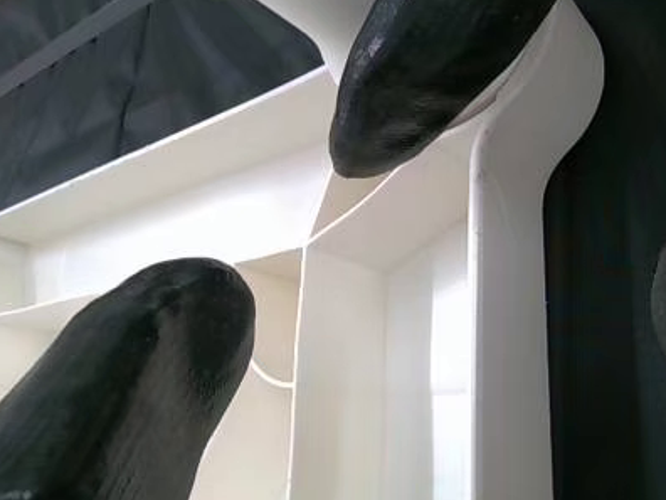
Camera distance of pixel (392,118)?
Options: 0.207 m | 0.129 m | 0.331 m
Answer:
0.129 m
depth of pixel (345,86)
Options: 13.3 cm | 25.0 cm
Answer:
13.3 cm
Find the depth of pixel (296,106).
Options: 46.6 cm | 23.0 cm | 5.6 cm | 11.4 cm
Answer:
23.0 cm
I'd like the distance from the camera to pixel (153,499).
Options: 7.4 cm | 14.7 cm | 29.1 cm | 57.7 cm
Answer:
7.4 cm
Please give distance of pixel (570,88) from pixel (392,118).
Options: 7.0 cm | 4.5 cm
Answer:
7.0 cm
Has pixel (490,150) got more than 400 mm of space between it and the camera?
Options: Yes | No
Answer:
No
